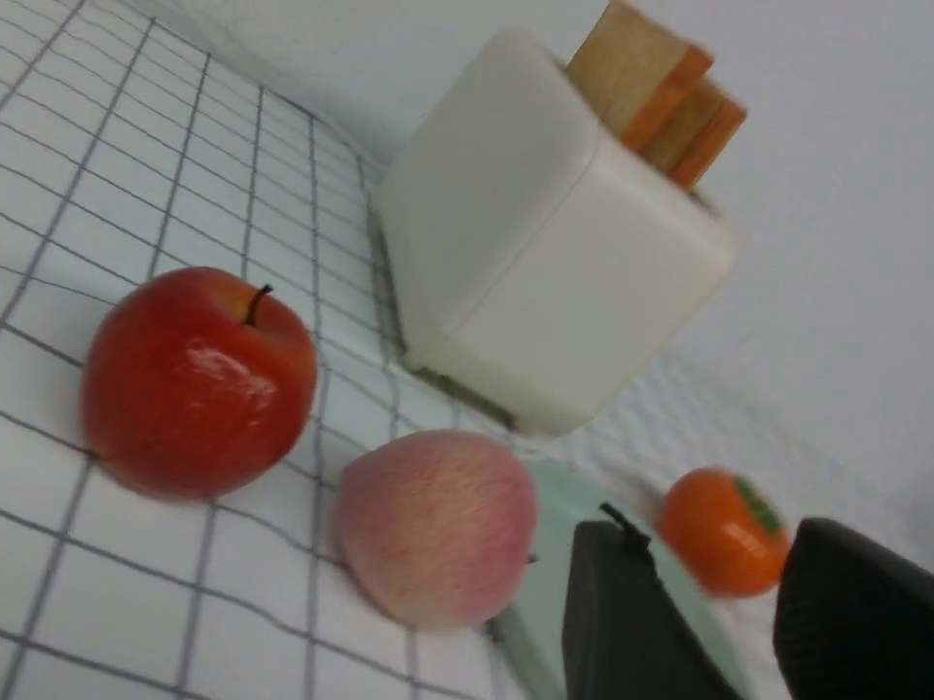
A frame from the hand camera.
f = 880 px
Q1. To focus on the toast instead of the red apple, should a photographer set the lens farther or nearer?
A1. Farther.

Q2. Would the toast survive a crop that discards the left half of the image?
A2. Yes.

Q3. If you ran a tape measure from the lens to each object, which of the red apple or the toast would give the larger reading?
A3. The toast.

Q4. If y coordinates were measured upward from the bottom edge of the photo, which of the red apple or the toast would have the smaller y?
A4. The red apple.

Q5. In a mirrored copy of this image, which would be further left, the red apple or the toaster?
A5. The toaster.

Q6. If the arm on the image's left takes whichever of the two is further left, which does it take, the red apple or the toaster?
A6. The red apple.

